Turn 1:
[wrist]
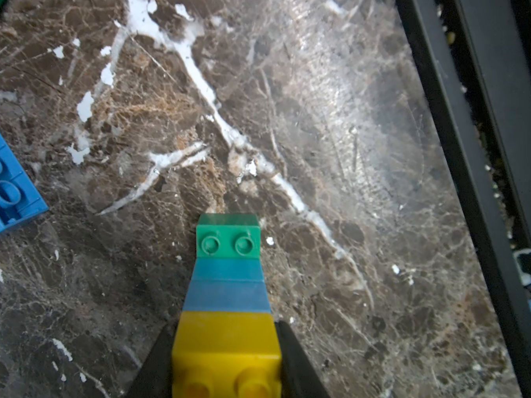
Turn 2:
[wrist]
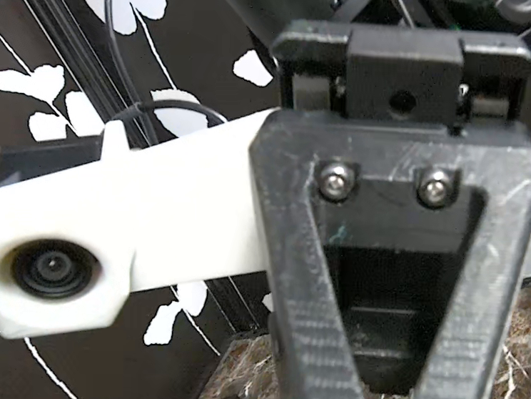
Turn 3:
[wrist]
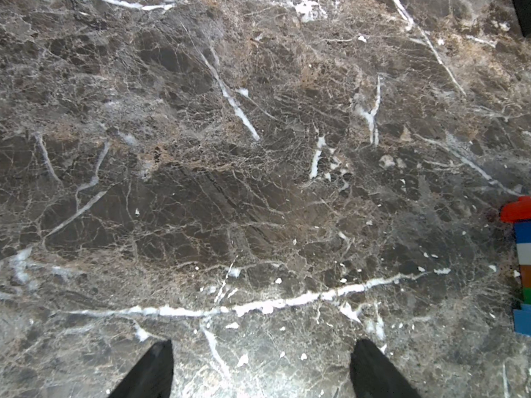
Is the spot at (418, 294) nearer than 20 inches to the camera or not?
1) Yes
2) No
1
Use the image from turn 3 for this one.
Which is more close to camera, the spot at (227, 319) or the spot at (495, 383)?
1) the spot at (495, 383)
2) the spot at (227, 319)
2
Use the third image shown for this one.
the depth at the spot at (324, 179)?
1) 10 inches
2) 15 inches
1
